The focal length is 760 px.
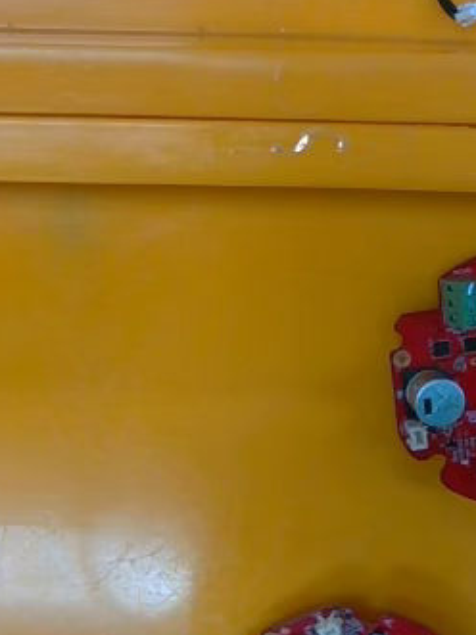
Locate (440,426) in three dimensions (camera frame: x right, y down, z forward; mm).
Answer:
(65, 35, 241)

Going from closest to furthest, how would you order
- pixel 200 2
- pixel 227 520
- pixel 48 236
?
1. pixel 200 2
2. pixel 48 236
3. pixel 227 520

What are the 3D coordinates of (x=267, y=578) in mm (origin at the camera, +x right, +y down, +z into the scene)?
(11, 101, 289)

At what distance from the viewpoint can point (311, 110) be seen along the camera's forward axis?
0.175 m

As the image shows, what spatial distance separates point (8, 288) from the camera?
25.2cm

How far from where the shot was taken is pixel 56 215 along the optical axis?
24.5 cm

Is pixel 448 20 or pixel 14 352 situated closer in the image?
pixel 448 20

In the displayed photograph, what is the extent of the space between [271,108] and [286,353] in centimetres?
10.5

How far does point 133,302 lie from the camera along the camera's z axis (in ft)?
0.833

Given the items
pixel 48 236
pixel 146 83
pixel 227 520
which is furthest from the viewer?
pixel 227 520

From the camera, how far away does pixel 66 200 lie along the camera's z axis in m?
0.243

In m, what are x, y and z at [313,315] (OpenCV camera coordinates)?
(0.026, -0.001, 0.256)

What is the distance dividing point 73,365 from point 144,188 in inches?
2.61

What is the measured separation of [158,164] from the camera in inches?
6.99

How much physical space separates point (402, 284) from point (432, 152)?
0.081 meters

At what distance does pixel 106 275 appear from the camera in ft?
0.823

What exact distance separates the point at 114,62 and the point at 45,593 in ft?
0.689

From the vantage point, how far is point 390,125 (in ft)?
0.577

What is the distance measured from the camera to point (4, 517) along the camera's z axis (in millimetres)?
280

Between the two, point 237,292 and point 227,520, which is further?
point 227,520

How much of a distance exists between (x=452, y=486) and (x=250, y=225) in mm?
114

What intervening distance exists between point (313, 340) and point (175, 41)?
105mm

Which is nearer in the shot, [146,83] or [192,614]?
[146,83]
